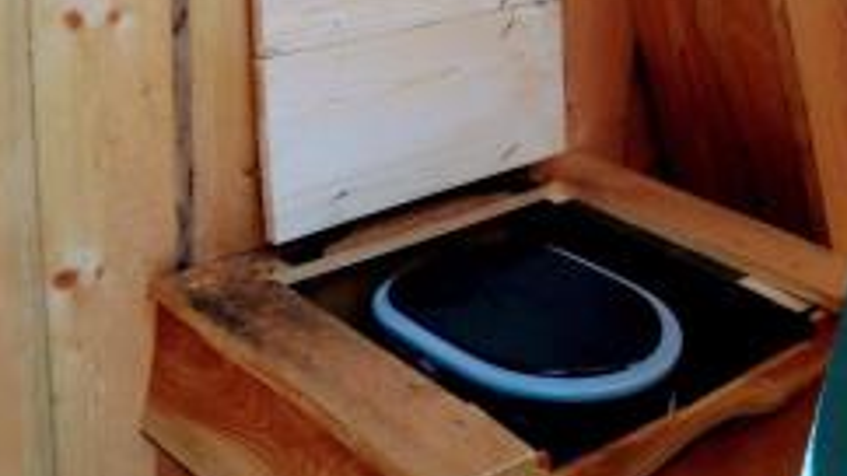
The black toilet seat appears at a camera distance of 1.82 m.
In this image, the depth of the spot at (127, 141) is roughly 1.86 m.
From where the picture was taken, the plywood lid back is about 1.99 m away.
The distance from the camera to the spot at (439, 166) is 2.05 m.
